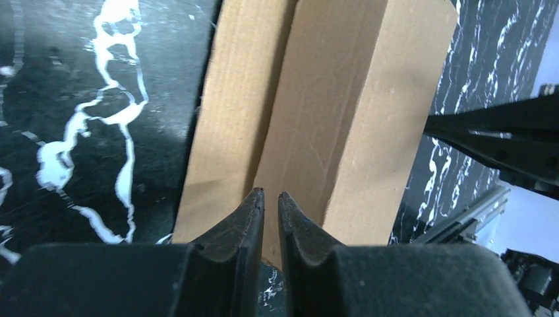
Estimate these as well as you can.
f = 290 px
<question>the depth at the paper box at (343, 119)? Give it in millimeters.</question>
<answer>The camera is 140 millimetres from the paper box at (343, 119).</answer>
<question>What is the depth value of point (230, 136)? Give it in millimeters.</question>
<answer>It's roughly 164 millimetres from the lens.</answer>
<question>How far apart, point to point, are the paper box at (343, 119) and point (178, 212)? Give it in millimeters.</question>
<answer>Roughly 102 millimetres.</answer>
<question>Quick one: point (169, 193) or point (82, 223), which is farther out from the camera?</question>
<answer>Point (169, 193) is farther.</answer>
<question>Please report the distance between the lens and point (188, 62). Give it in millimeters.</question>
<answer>139 millimetres or so.</answer>
